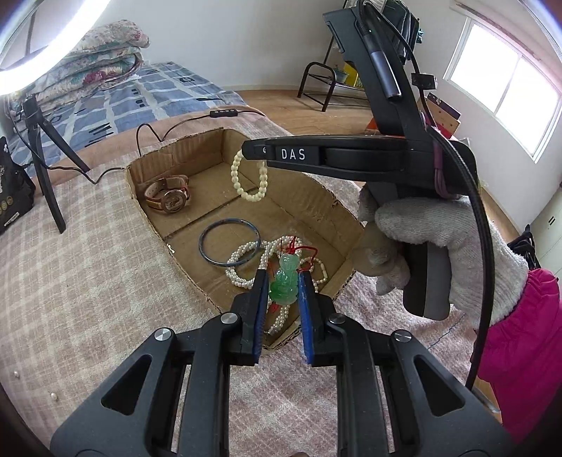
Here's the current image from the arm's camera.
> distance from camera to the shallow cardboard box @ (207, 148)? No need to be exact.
The depth is 0.29 meters.
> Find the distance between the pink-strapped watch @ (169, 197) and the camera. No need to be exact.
0.23 meters, roughly.
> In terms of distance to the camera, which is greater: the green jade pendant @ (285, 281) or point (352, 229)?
Looks like point (352, 229).
